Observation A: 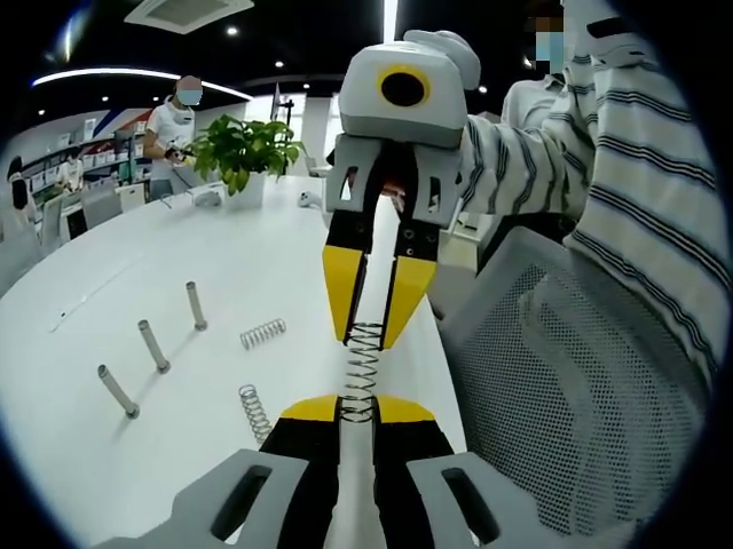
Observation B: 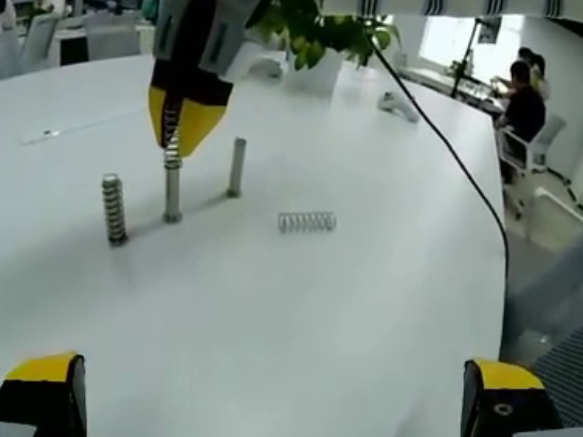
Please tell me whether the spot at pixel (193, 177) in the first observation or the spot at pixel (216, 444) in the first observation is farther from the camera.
spot at pixel (193, 177) in the first observation
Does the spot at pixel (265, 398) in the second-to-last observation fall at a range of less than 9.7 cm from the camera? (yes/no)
no
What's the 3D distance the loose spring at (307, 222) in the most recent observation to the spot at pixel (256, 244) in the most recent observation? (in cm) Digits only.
6
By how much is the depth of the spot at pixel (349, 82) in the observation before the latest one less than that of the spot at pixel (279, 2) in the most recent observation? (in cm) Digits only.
60
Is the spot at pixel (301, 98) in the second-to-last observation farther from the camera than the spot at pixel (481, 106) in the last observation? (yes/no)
yes
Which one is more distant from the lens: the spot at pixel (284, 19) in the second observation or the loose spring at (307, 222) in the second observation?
spot at pixel (284, 19) in the second observation
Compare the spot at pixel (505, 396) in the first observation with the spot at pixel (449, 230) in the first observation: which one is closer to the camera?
spot at pixel (449, 230) in the first observation
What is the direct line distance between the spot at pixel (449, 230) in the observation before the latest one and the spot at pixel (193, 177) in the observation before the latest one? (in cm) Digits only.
158
